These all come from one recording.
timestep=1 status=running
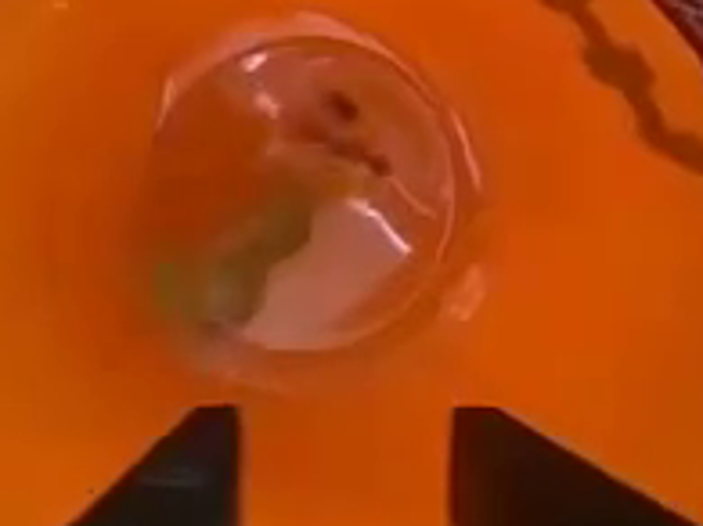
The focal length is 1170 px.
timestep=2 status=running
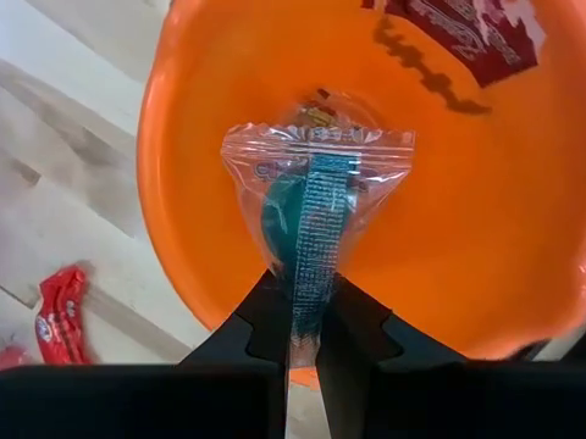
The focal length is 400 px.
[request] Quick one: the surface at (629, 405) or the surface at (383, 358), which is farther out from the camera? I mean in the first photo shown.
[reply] The surface at (383, 358)
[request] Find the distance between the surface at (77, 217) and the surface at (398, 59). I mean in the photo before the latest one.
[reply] 7.9 cm
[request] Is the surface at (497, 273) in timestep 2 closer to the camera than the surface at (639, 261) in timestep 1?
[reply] Yes
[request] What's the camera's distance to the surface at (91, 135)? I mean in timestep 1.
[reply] 24.3 cm
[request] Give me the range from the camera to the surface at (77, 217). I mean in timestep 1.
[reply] 24.8 cm
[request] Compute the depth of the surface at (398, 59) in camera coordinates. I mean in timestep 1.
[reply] 26.4 cm
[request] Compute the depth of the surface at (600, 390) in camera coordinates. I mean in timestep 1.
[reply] 23.9 cm
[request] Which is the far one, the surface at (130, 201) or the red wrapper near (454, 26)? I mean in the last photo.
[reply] The surface at (130, 201)
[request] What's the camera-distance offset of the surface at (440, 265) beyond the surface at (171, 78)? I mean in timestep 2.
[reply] 7.1 cm
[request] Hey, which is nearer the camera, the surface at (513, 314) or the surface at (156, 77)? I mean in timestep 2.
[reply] The surface at (156, 77)
